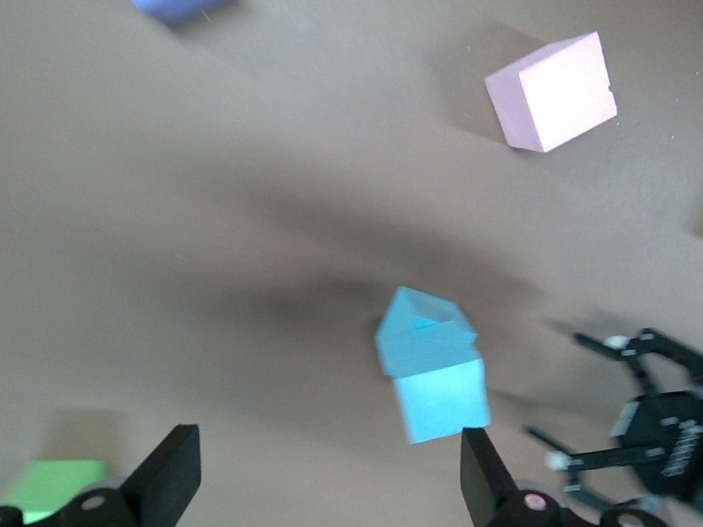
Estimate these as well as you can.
| camera-to-surface at (176, 338) distance (centimetres) | 40.7 |
| range to the surface at (444, 30) (centimetres) | 33.9 |
| the surface at (433, 282) or the surface at (136, 38) in front | surface at (136, 38) |
| camera-to-surface at (368, 335) distance (centimetres) | 42.7 |
